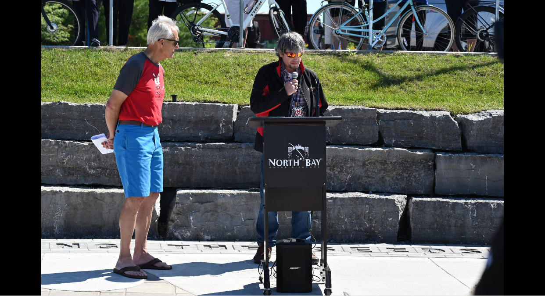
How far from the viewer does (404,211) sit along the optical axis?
11375 mm

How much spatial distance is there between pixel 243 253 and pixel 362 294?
240 cm

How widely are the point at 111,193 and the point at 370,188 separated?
2.71 m

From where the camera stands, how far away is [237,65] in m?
15.2

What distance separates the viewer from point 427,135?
12.1 m

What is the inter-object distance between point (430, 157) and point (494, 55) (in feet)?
15.2

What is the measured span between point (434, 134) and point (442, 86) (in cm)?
240

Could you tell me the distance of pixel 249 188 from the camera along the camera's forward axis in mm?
11773

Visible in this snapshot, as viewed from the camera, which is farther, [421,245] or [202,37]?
[202,37]

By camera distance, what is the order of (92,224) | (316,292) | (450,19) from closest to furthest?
(316,292)
(92,224)
(450,19)

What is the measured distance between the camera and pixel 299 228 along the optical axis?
9242 millimetres

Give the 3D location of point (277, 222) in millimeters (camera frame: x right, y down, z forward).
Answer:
(47, 642, 9852)

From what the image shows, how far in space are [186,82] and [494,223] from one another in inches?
188

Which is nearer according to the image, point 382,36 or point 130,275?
point 130,275

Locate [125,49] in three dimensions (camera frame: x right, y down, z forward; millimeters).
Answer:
(-2067, -1384, 16031)

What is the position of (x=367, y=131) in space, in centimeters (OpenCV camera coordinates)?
(101, -18, 1212)

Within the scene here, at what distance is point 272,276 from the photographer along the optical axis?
28.0 ft

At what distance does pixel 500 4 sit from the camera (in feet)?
60.2

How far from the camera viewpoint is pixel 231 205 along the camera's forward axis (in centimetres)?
1093

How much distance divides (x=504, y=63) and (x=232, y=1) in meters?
12.6

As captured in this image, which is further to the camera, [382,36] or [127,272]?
[382,36]

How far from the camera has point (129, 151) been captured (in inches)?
322

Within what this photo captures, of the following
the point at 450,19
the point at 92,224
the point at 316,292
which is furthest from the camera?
the point at 450,19
